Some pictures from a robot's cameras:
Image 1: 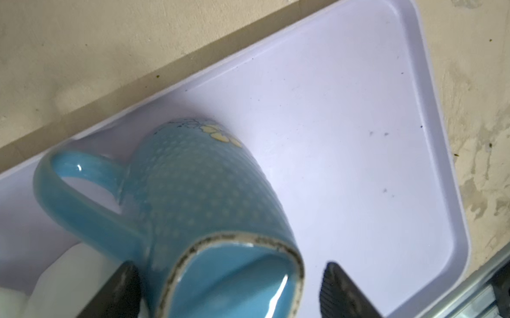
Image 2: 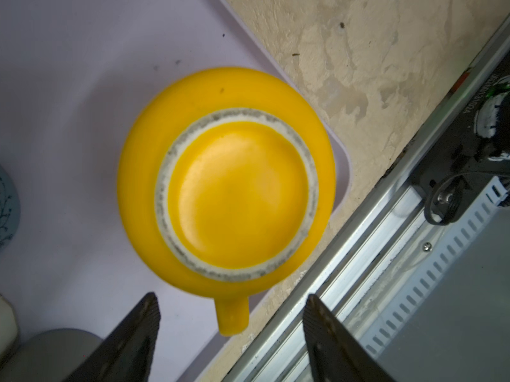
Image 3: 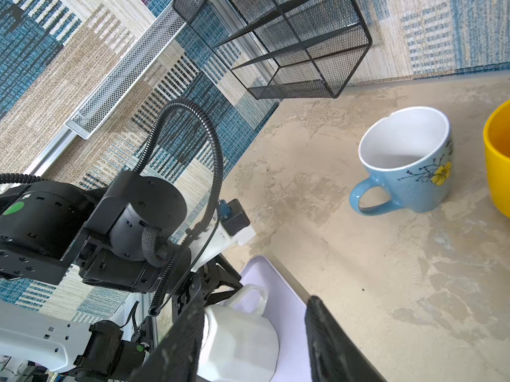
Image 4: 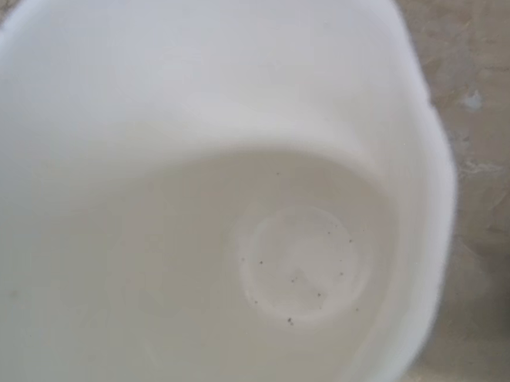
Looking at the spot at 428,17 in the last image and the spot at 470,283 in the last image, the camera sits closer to the spot at 470,283 in the last image.
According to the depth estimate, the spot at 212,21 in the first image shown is 17 centimeters from the camera.
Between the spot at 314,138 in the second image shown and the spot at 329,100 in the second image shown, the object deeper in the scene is the spot at 329,100 in the second image shown.
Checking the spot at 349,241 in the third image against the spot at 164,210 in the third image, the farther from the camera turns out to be the spot at 349,241 in the third image.
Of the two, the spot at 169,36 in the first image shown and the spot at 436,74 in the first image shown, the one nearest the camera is the spot at 169,36 in the first image shown.
